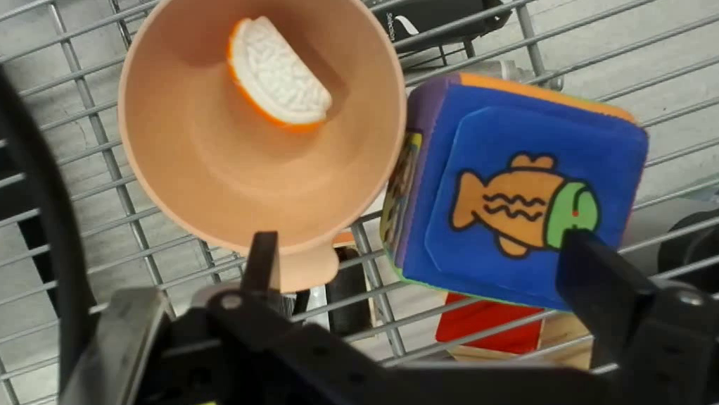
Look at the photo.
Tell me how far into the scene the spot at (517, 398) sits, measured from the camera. 3.5 inches
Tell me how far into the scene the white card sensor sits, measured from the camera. Not in the image
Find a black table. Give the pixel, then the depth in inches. Can't see any black table
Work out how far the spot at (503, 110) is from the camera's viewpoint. 7.2 inches
